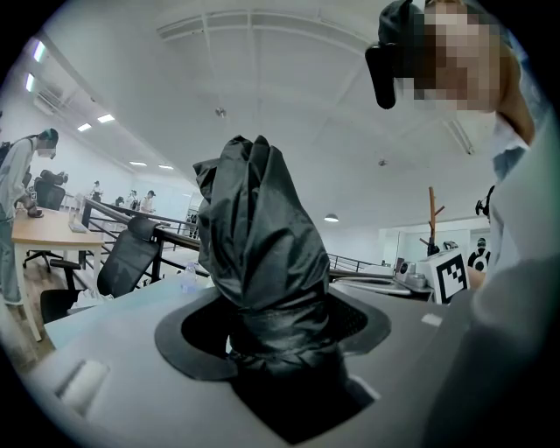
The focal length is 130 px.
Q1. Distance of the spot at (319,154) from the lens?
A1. Approximately 10.8 ft

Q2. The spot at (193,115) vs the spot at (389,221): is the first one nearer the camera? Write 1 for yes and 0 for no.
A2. 1

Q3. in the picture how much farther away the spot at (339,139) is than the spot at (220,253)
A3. Approximately 8.2 ft

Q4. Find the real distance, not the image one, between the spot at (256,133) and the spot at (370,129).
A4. Approximately 8.7 ft

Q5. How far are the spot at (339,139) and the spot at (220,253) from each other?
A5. Approximately 11.4 ft

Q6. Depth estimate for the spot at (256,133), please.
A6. Approximately 10.0 ft

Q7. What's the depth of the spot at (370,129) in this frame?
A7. Approximately 6.6 ft

